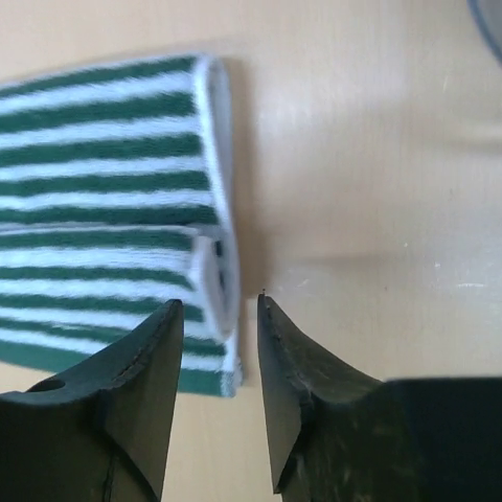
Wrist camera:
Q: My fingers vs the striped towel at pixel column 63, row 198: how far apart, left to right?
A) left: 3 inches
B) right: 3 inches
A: A
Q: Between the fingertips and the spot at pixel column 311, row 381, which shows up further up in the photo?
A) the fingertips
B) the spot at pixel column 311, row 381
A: A
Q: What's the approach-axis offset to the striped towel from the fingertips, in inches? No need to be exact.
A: 3 inches
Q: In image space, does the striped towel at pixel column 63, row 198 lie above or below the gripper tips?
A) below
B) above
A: B
